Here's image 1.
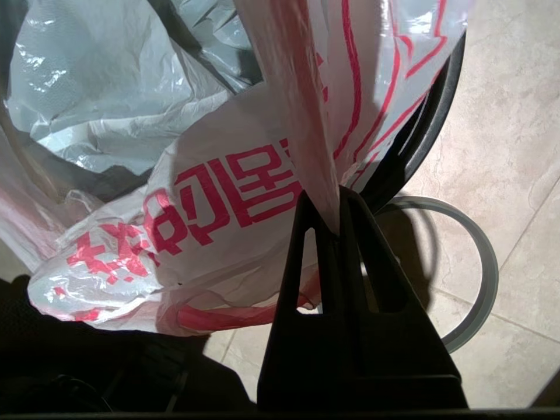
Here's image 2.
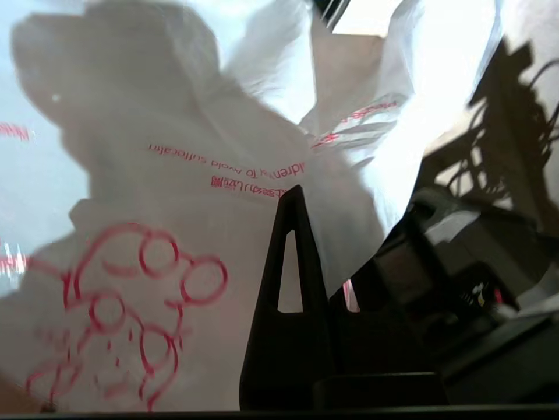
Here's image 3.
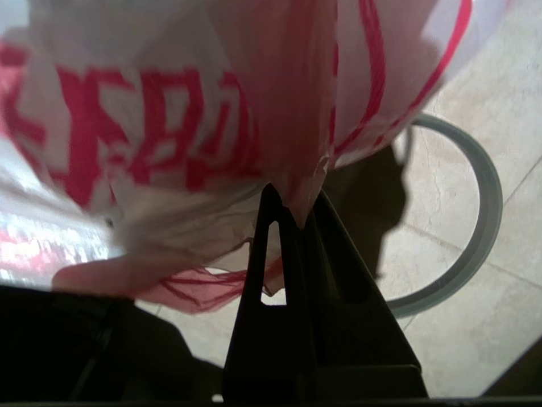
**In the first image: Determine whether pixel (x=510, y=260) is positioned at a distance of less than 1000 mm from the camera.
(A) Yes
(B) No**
(A) Yes

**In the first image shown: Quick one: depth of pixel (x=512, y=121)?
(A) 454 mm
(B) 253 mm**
(A) 454 mm

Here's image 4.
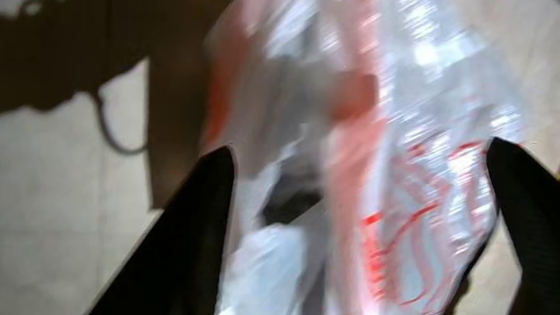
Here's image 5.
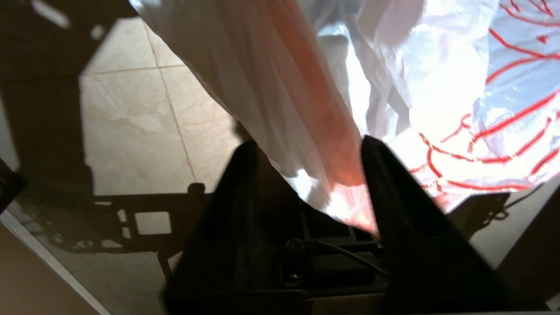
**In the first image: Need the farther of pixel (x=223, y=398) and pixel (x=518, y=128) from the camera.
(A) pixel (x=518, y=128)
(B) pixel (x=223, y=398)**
(B) pixel (x=223, y=398)

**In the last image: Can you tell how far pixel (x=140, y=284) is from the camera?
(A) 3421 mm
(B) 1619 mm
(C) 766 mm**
(C) 766 mm

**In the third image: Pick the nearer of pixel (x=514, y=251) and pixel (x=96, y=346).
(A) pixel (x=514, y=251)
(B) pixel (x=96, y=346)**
(B) pixel (x=96, y=346)

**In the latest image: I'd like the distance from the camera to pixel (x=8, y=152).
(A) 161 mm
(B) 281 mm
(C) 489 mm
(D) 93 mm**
(C) 489 mm

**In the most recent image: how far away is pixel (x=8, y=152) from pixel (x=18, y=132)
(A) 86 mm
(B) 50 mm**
(B) 50 mm

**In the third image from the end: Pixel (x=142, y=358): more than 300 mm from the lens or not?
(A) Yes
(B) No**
(A) Yes

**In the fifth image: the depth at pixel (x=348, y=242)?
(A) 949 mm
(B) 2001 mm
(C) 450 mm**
(C) 450 mm

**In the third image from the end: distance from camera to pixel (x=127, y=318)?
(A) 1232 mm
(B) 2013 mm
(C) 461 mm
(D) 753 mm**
(C) 461 mm

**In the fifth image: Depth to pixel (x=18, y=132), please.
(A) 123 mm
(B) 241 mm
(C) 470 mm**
(C) 470 mm

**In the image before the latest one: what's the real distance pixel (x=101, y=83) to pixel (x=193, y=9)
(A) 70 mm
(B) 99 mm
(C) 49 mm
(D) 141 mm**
(D) 141 mm

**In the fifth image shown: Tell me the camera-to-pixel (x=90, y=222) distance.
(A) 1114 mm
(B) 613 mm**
(B) 613 mm

